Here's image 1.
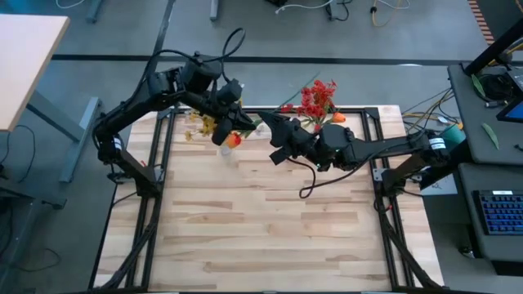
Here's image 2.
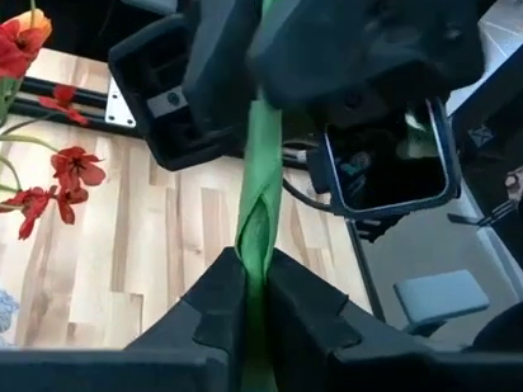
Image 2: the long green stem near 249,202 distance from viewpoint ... 9 centimeters.
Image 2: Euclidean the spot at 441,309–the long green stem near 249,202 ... 103 centimeters.
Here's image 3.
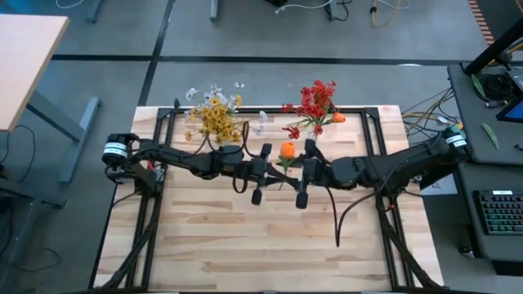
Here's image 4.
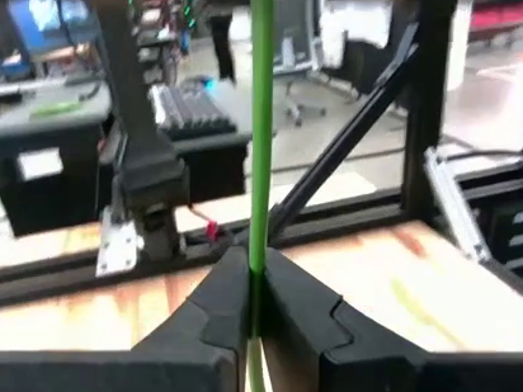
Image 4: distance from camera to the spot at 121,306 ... 47 centimeters.
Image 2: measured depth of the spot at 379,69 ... 11 centimeters.
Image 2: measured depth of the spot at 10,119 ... 59 centimeters.
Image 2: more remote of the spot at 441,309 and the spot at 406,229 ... The spot at 406,229.
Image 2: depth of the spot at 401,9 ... 12 centimeters.
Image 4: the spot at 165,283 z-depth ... 51 centimeters.
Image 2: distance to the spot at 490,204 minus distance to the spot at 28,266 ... 211 centimeters.
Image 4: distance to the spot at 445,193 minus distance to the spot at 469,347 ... 15 centimeters.
